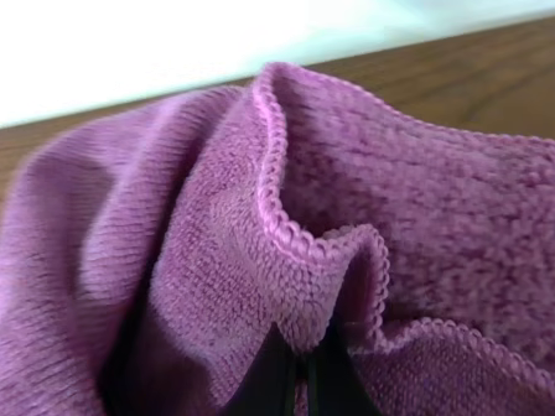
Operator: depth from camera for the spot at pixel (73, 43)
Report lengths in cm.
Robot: ~25.8 centimetres.
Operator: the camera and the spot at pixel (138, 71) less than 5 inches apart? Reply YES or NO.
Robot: NO.
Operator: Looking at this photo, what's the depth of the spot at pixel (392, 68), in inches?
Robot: ~9.8 inches.
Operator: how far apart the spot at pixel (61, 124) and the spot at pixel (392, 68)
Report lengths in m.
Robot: ~0.228 metres.
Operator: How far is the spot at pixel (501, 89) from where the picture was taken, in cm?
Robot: ~22.8 centimetres.
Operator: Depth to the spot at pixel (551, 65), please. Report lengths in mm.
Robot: ~226 millimetres.
